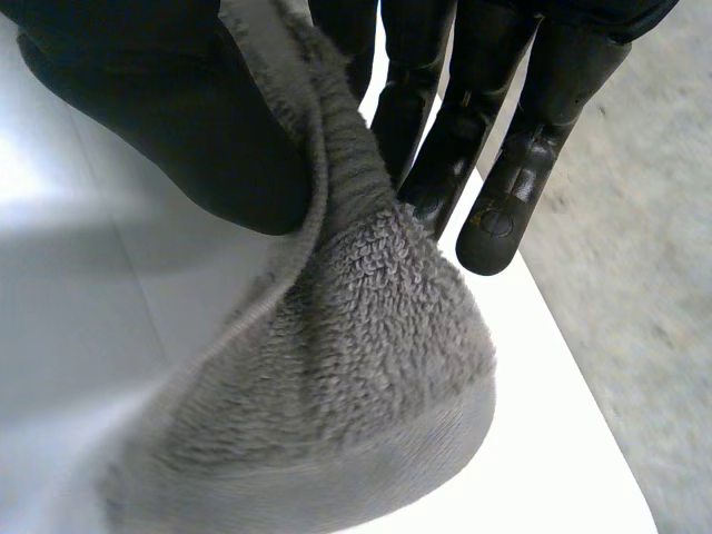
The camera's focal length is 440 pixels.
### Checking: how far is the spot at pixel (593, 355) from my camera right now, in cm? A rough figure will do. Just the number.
58

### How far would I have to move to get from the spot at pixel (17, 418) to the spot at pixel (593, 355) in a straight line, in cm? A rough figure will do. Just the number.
61

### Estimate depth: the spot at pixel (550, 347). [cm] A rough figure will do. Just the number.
54

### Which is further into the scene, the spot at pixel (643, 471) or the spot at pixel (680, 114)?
spot at pixel (643, 471)

